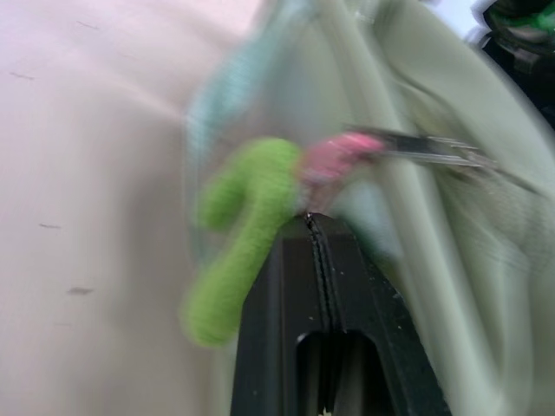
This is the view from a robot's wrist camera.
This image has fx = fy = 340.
Point to the green plush keychain, then give the depth in inches. (247, 230), 4 inches
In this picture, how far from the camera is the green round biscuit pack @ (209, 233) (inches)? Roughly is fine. green round biscuit pack not visible
